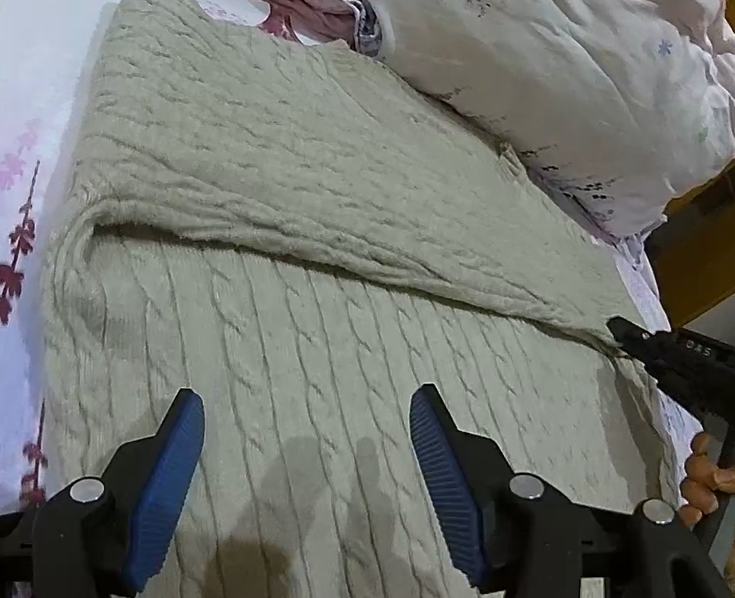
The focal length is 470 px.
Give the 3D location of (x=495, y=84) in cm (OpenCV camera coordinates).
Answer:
(11.1, -17.5, 35.0)

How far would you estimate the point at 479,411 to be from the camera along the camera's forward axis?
20.7 centimetres

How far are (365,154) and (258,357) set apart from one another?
0.158m

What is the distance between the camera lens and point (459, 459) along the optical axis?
0.294 feet

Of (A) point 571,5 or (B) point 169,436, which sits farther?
(A) point 571,5

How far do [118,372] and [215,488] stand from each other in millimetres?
41

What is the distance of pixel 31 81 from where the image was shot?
0.137m

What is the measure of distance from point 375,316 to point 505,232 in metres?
0.191

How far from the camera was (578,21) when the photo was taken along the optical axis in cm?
31.2

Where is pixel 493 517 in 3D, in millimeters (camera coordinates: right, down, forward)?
(23, 39, 75)

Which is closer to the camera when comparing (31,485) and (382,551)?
(31,485)

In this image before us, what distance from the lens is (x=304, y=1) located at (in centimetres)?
31.3

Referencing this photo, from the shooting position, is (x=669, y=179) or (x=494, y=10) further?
(x=669, y=179)

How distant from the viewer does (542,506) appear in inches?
2.84

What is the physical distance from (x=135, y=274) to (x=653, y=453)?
17.24 inches

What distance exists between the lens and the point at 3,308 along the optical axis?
102mm

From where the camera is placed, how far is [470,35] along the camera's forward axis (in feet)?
1.029

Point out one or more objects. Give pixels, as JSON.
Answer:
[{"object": "beige cable-knit sweater", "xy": [312, 257]}]
